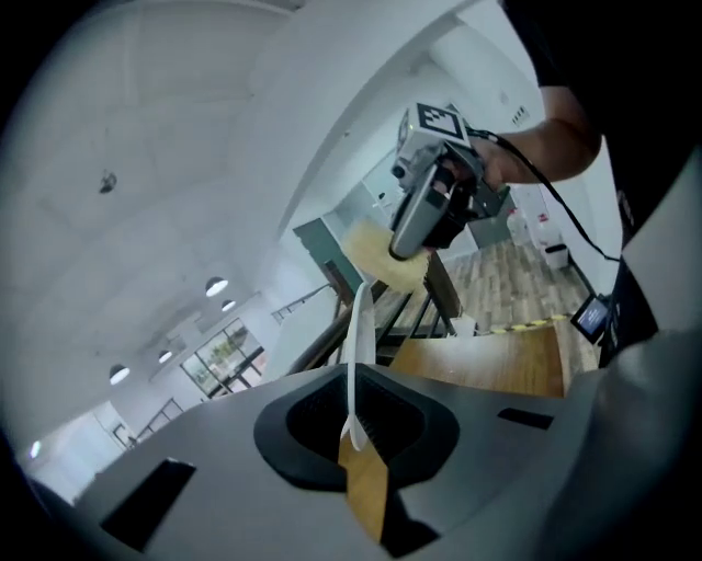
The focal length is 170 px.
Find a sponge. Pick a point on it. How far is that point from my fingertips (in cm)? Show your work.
Where the fingertips would meet: at (360, 357), depth ~ 11.0 cm
Sponge: at (366, 242), depth ~ 16.7 cm
Forward = object depth - fingertip depth = 16.7 - 11.0 = 5.7 cm
Right of the fingertips ~ 1.0 cm
Down from the fingertips ~ -9.3 cm
Straight-line distance = sqrt(forward**2 + right**2 + down**2) = sqrt(5.7**2 + 1.0**2 + (-9.3)**2) = 11.0 cm
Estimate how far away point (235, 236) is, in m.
3.62
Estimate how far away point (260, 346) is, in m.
5.74
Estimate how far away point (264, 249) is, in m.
3.22
